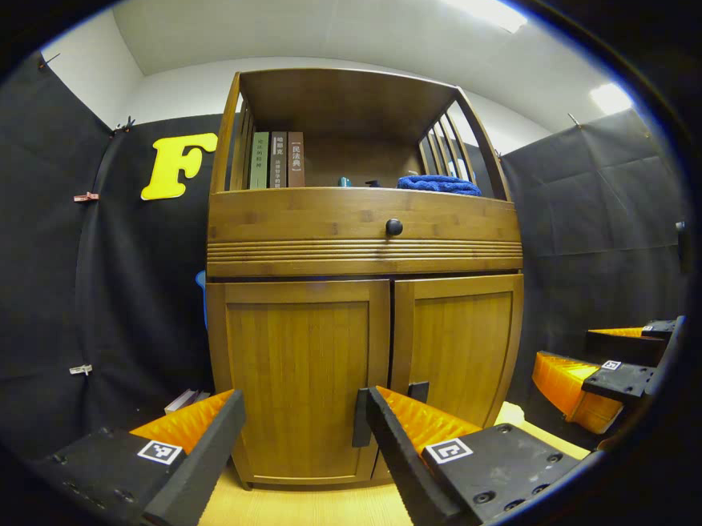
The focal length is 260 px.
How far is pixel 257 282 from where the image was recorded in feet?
1.171

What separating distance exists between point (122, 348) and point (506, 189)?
124.0 centimetres

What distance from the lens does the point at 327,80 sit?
490 mm

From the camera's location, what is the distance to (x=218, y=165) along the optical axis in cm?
37.4

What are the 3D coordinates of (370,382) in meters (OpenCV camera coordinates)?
(0.039, 0.217, 0.374)

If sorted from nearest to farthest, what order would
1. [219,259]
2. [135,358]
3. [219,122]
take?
[219,259] < [135,358] < [219,122]

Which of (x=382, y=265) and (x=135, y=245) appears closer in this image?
(x=382, y=265)

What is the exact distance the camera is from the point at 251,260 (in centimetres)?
35.4

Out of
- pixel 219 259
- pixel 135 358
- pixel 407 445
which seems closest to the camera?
pixel 407 445

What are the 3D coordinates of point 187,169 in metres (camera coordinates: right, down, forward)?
(-0.557, -0.388, 0.710)

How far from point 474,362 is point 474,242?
24.8 centimetres

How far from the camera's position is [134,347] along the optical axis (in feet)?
2.001

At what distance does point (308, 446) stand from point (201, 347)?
0.591 m

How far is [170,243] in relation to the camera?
68.9 cm

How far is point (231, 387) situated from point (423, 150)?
0.974m

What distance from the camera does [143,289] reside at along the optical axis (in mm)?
645

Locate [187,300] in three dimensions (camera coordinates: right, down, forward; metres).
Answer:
(-0.532, 0.140, 0.707)

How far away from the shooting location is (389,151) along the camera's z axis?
2.742ft

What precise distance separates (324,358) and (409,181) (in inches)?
16.32

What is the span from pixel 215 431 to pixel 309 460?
0.433 metres

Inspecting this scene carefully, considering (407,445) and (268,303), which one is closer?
(407,445)

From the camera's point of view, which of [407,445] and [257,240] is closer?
[407,445]

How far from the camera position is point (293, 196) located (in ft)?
1.233
